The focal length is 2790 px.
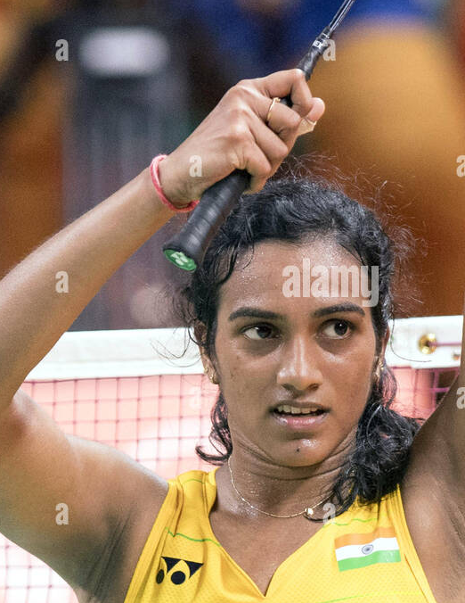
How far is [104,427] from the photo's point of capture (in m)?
5.94

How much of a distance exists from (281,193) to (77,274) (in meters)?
0.61

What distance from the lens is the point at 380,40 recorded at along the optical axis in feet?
45.0

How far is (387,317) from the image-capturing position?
407 centimetres

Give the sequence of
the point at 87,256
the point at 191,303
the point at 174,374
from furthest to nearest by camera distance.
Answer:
the point at 174,374 → the point at 191,303 → the point at 87,256

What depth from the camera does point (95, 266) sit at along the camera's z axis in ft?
11.5

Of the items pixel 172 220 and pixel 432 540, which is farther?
pixel 172 220

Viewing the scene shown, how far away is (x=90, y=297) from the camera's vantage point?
355 cm

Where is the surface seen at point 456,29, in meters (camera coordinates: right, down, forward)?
(1.31, -1.59, 16.38)

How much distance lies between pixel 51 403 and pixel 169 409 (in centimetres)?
29

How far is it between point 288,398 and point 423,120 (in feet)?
35.1

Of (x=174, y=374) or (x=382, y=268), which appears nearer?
(x=382, y=268)

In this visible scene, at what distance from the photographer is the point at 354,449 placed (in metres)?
3.92

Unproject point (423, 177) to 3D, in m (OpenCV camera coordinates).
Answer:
(0.93, -0.60, 13.53)

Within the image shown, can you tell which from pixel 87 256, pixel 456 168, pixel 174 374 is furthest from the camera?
pixel 456 168

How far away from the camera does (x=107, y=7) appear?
957 cm

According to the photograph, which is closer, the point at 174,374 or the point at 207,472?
the point at 207,472

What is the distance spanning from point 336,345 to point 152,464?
2266mm

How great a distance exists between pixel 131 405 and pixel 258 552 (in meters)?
2.10

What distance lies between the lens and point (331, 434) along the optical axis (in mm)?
3727

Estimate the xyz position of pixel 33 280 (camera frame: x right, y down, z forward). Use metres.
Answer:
(-0.25, -0.03, 3.52)

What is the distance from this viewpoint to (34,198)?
15397 millimetres

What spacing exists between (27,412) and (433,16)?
11.9 m
